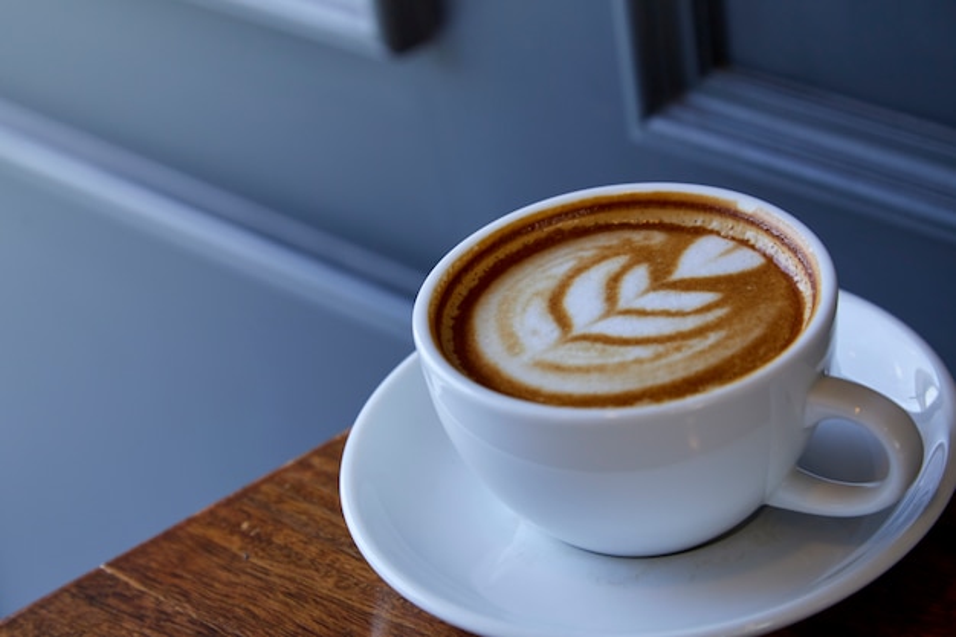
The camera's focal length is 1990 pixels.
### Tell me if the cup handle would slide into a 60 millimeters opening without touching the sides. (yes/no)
Yes

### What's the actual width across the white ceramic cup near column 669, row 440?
The real width of the white ceramic cup near column 669, row 440 is roughly 107 millimeters.

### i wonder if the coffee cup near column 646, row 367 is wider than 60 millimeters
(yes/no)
Yes

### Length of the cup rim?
The span of the cup rim along its longest direction is 99 millimeters.

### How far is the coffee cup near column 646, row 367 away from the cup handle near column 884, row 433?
The distance separating the coffee cup near column 646, row 367 and the cup handle near column 884, row 433 is roughly 56 millimeters.

